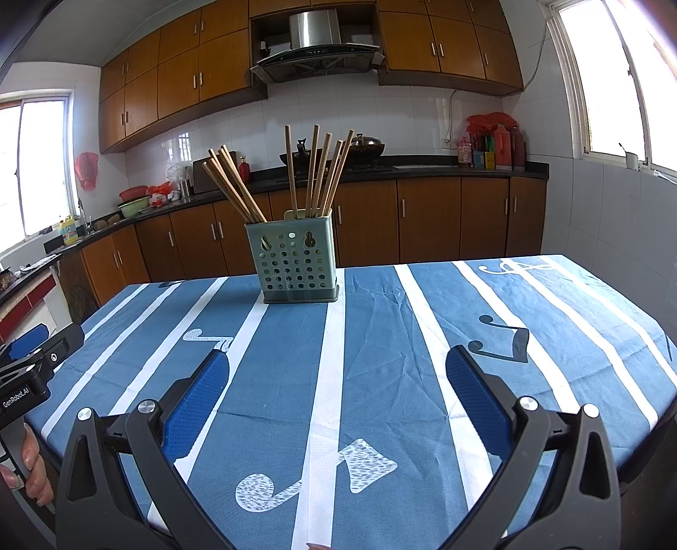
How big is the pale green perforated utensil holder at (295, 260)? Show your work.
True size ≈ 15.5 cm
Opposite edges: (287, 210), (296, 302)
Apparent size = √((296 − 287)² + (302 − 210)²) = 92 px
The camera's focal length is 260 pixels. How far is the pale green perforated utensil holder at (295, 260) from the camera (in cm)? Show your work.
Distance = focal length × true size ÷ apparent size = 260 × 15.5 ÷ 92 = 43.8 cm
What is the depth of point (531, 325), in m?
0.301
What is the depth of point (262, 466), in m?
0.175
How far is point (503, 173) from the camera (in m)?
1.358
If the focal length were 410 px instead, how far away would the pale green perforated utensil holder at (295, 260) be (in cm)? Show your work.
Distance = focal length × true size ÷ apparent size = 410 × 15.5 ÷ 92 = 69.1 cm
